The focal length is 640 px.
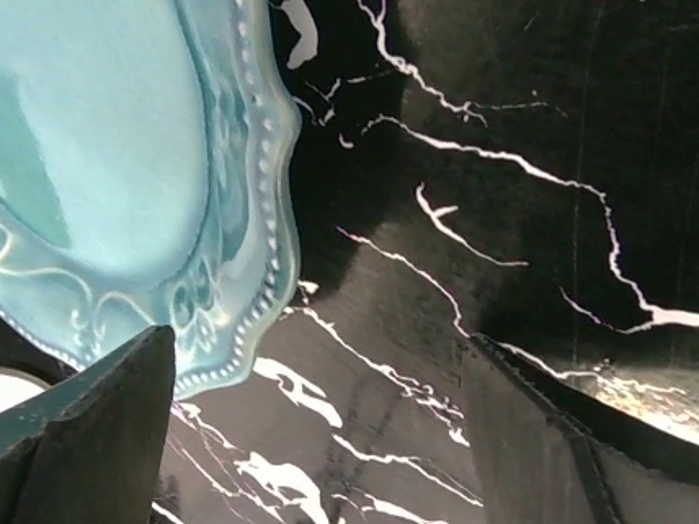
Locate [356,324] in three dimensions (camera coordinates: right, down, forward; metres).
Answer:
(0.002, 0.016, 0.169)

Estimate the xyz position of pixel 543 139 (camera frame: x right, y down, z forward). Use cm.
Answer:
(3.5, -2.2, 11.9)

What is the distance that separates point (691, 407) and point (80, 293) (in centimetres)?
18.0

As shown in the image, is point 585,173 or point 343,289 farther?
point 343,289

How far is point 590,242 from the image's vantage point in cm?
12.4

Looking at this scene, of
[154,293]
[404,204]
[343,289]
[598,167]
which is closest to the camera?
[598,167]

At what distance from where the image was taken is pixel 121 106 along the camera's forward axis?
166 millimetres

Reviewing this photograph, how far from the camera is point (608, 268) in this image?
0.125 m

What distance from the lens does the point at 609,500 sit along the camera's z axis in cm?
7.3

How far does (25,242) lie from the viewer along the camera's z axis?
0.222m

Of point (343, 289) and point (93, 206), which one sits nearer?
point (343, 289)

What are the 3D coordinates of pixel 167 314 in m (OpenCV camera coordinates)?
(-0.053, 0.015, 0.184)

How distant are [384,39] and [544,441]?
0.261 feet

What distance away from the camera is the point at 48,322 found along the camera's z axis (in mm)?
219

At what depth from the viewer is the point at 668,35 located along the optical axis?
3.95 inches

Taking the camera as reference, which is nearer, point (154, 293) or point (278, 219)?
point (278, 219)

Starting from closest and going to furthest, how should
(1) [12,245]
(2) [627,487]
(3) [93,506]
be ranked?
(2) [627,487] → (3) [93,506] → (1) [12,245]

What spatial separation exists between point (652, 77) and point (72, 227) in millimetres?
173

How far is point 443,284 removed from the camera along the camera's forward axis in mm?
148

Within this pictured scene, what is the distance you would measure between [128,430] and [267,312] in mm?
45

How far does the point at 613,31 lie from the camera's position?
10.4cm

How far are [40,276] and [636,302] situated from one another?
0.190 meters

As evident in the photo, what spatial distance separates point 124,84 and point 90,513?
0.109m
